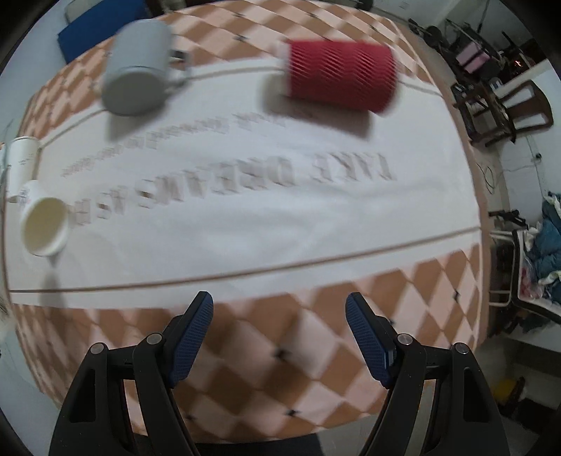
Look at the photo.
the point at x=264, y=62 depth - 178 millimeters
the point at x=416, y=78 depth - 202 millimeters
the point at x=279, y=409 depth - 165 millimeters
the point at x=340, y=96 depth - 162 millimeters
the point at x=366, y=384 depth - 176 millimeters
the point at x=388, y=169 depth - 186 millimeters
